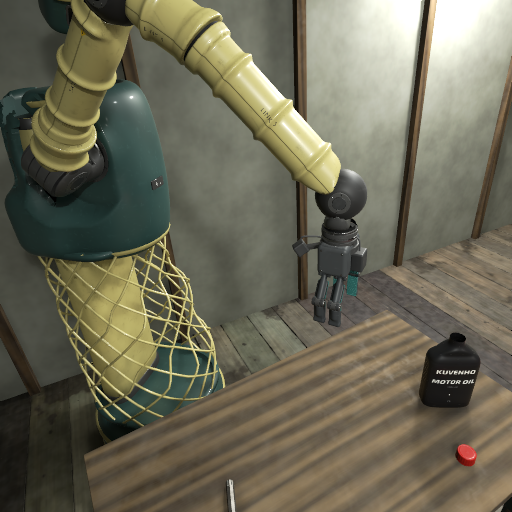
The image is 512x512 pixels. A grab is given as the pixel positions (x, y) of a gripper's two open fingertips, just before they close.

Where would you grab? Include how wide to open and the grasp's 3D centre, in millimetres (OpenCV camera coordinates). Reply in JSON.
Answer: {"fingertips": [[450, 449], [481, 465]], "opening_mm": 62, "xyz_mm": [468, 449, 858]}

